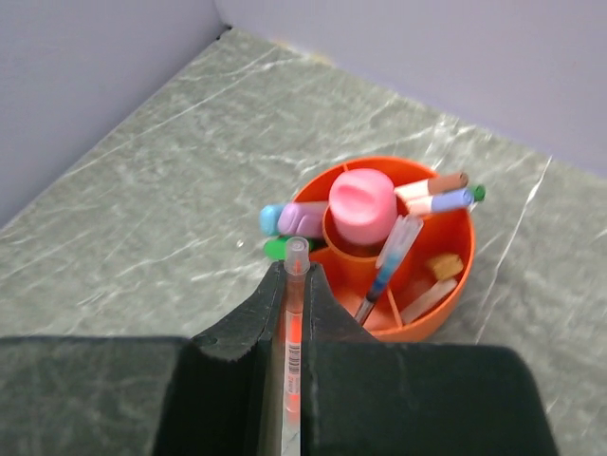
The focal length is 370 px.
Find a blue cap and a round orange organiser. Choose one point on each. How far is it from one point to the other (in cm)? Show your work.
Blue cap: pixel (270, 213), depth: about 27.4 cm
Round orange organiser: pixel (448, 232), depth: about 29.1 cm
Difference in the image plane: about 13.8 cm
Depth difference = 29.1 - 27.4 = 1.7 cm
Straight-line distance = sqrt(difference in the image plane^2 + depth difference^2) = sqrt(13.8^2 + 1.7^2) = 13.9 cm
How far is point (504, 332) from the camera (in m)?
0.316
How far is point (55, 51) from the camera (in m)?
0.519
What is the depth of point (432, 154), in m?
0.417
